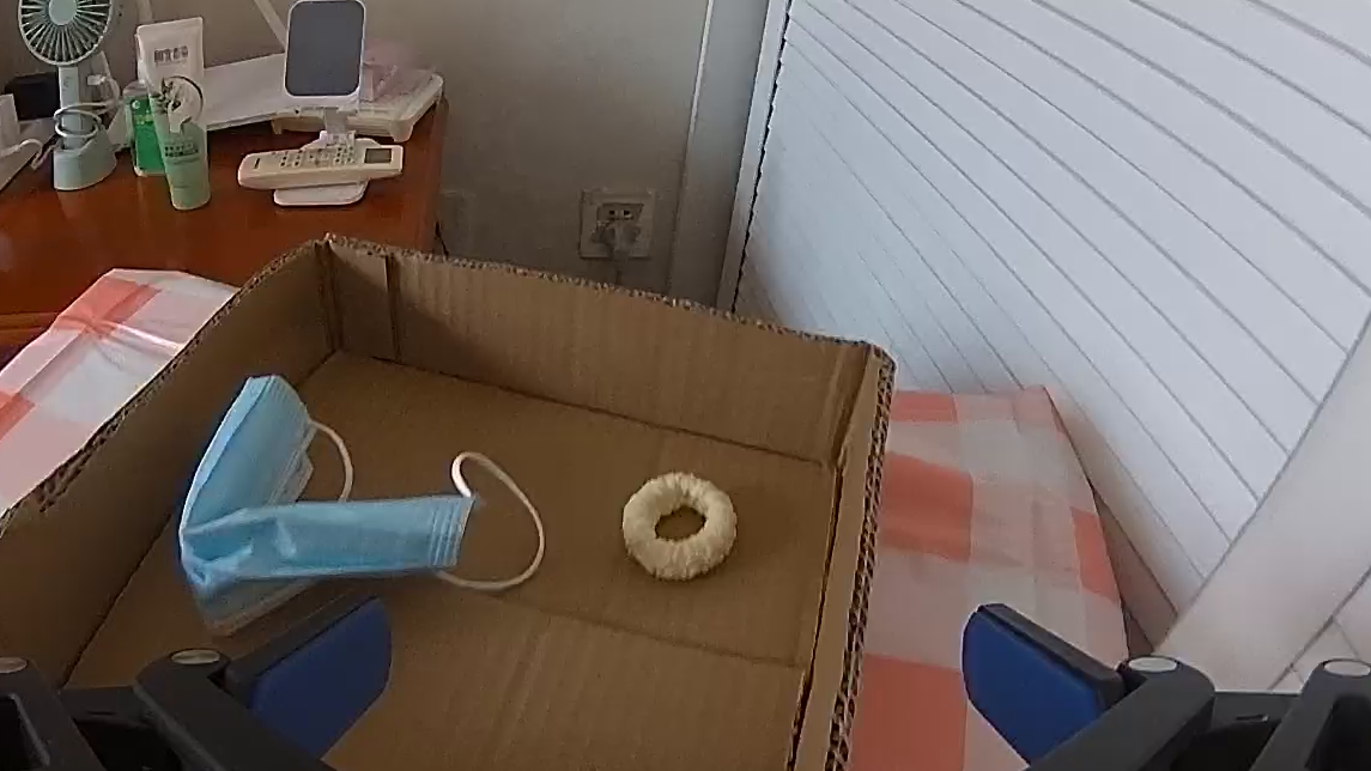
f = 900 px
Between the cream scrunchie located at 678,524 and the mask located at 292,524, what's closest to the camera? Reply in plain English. Between the cream scrunchie located at 678,524 and the mask located at 292,524, the one closer to the camera is the mask.
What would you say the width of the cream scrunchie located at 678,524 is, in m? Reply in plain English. The true width of the cream scrunchie located at 678,524 is 0.043 m.
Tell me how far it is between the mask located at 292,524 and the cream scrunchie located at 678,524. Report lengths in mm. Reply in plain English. From the mask located at 292,524 to the cream scrunchie located at 678,524 it is 149 mm.
